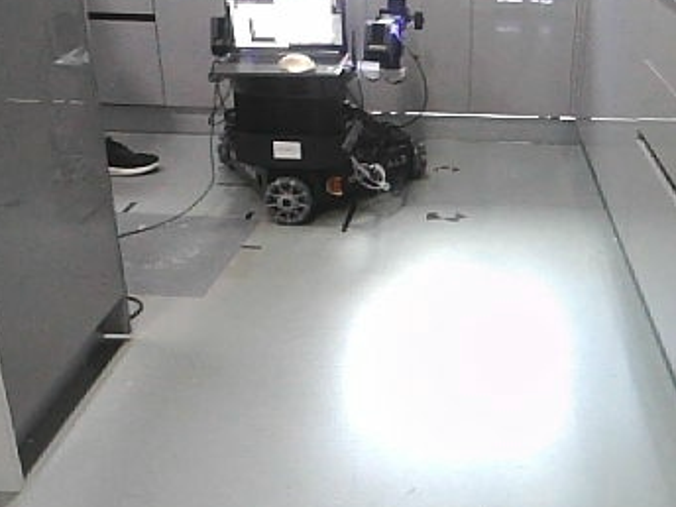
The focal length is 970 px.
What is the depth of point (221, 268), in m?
2.65
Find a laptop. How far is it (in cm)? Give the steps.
Position in the image: (283, 10)
Edges: (230, 22), (344, 22)
Apparent size = 344 - 230 = 114 px
Actual size: about 34.3 cm
Distance from the camera = focal length * actual size / apparent size = 970 * 34.3 / 114 = 291.9 cm
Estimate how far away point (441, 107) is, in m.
3.87
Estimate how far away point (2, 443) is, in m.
1.67
